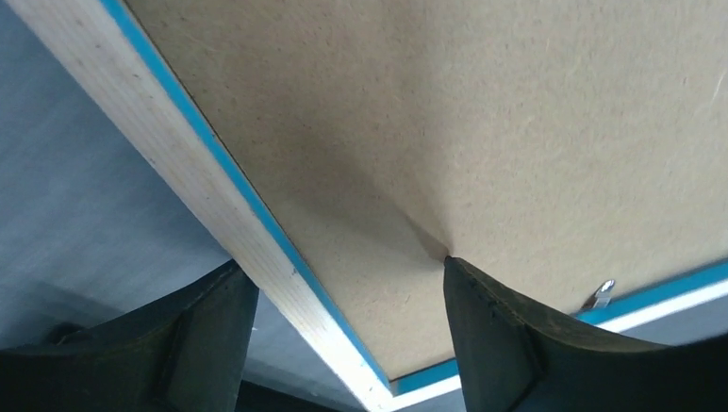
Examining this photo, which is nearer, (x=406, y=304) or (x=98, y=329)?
(x=98, y=329)

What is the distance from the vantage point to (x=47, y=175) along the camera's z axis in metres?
0.113

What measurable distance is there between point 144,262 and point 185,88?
0.226 feet

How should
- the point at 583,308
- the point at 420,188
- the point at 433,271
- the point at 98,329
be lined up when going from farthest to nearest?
1. the point at 583,308
2. the point at 433,271
3. the point at 420,188
4. the point at 98,329

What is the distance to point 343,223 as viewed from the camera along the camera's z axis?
0.466 feet

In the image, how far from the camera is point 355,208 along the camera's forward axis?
0.139 meters

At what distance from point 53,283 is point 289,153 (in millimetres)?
97

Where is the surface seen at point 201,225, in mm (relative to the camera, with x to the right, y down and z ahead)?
(-54, 7, 135)

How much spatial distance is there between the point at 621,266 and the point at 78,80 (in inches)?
8.45

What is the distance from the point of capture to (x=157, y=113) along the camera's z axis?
98 mm

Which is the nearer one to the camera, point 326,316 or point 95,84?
point 95,84

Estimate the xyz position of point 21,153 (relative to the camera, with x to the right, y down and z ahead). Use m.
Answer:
(-0.093, -0.014, 0.108)

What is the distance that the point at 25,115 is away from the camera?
0.334 ft

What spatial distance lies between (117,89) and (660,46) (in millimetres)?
149

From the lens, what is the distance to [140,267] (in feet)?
0.462

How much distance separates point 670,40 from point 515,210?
0.069 meters

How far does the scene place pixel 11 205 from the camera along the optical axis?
0.116 metres

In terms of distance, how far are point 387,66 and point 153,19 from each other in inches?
2.27

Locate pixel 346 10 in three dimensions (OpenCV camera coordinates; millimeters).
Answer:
(-4, -48, 100)

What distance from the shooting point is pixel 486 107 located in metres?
0.124

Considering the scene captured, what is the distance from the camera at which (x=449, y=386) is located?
0.213 m

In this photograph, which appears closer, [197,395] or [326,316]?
[197,395]

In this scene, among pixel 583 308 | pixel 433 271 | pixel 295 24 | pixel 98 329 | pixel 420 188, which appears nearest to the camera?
pixel 98 329
